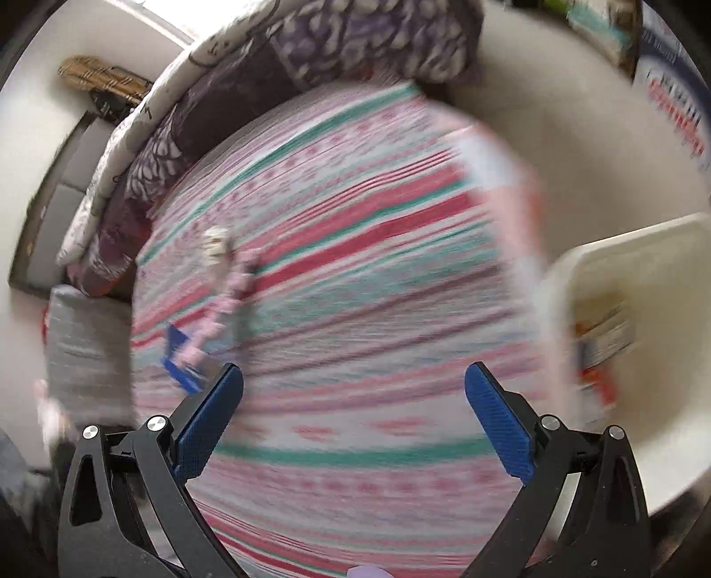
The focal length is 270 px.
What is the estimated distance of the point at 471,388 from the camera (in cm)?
10.4

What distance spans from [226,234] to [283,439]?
0.740ft

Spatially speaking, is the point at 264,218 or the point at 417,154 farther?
the point at 264,218

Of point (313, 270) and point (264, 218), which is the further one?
point (264, 218)

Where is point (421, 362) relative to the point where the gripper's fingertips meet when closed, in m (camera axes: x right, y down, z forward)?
(0.041, 0.010, 0.041)

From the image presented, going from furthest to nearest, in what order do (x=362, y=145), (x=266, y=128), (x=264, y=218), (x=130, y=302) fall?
1. (x=130, y=302)
2. (x=266, y=128)
3. (x=264, y=218)
4. (x=362, y=145)

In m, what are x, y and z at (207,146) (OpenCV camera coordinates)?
(-0.276, -0.267, 0.404)

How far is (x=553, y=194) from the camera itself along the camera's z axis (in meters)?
0.372

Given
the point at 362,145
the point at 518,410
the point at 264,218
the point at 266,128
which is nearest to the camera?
the point at 518,410

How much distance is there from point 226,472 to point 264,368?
0.145 meters

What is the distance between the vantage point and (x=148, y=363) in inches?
13.94

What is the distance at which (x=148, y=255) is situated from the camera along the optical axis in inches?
15.78

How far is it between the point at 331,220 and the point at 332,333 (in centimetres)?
9.5

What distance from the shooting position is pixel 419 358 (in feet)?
0.563

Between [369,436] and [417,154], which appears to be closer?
[369,436]

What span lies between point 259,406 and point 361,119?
0.980ft

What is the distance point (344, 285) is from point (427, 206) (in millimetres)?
86

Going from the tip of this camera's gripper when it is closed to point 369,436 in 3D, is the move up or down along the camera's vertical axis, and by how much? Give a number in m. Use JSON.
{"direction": "down", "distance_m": 0.067}

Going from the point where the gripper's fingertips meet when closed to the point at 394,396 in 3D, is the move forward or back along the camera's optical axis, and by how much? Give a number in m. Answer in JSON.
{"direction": "forward", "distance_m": 0.045}

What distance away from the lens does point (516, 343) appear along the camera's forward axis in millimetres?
144

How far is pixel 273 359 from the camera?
0.749 ft

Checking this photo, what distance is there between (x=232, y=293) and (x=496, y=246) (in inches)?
8.99

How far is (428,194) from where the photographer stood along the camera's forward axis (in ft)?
0.634

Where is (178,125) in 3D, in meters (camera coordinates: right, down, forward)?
(-0.339, -0.316, 0.371)

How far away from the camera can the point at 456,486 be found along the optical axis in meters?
0.138

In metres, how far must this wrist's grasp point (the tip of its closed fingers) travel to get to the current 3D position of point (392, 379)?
0.058

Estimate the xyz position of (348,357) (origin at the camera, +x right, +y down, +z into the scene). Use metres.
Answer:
(-0.005, 0.049, 0.196)
